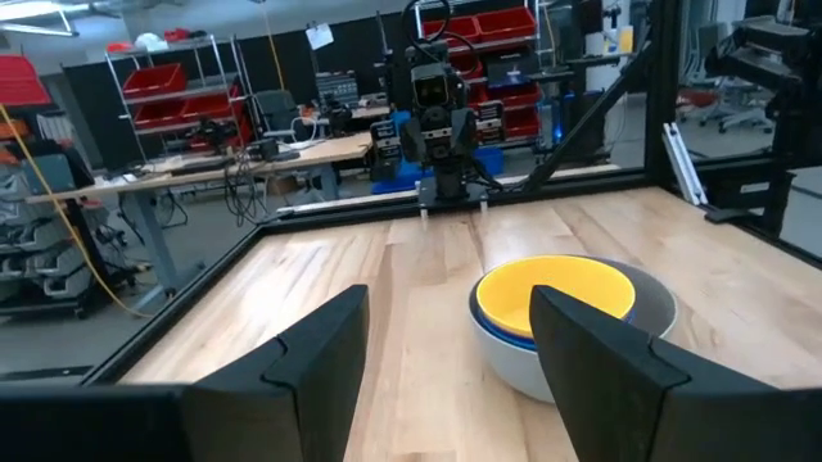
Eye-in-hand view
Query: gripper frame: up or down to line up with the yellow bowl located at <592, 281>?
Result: It's down in the gripper's frame.
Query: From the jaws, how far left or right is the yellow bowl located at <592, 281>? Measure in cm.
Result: Approximately 14.0 cm right.
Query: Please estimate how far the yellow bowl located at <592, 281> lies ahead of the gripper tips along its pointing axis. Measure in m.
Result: 0.221 m forward.
